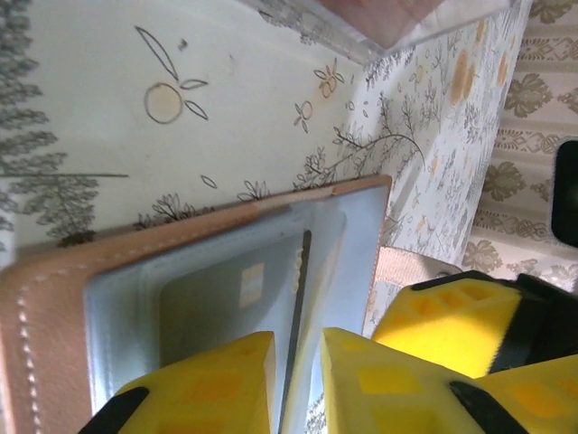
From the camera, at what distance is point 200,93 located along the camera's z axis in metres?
0.08

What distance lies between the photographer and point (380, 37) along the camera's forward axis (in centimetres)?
11.5

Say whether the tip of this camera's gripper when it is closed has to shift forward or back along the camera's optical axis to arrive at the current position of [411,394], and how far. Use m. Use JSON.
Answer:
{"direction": "back", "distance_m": 0.034}

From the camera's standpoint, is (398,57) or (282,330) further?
(398,57)

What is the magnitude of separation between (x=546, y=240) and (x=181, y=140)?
2.153ft

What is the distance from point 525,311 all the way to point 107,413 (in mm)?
140

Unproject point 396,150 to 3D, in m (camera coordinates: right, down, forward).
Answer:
(0.057, -0.036, 0.190)

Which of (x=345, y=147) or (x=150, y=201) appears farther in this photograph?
(x=345, y=147)

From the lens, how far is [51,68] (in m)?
0.05

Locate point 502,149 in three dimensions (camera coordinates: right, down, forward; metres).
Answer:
(0.353, -0.114, 0.585)

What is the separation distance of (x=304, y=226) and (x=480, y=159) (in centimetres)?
43.7

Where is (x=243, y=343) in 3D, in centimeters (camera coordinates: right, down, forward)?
(-1.1, 2.9, 8.2)

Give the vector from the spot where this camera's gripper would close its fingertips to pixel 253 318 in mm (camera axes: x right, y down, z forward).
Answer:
(-13, -4, 12)

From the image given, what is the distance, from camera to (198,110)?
7.8 centimetres

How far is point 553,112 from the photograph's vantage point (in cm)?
53.7

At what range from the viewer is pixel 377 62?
144mm

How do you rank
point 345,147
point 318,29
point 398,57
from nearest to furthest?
1. point 318,29
2. point 345,147
3. point 398,57

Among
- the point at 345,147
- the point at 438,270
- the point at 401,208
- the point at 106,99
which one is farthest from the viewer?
the point at 401,208

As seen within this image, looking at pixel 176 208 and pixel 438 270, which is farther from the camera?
pixel 438 270

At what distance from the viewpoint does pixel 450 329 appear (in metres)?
0.12

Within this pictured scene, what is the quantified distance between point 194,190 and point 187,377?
0.132 feet

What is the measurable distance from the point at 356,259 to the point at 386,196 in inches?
1.51

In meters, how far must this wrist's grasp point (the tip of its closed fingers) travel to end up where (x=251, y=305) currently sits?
0.02

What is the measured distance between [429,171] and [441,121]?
36 millimetres

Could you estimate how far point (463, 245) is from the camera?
0.55 m

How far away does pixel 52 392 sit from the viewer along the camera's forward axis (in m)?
0.06

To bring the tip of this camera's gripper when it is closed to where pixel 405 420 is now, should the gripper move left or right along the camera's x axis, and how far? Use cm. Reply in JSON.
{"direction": "right", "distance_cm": 1.7}
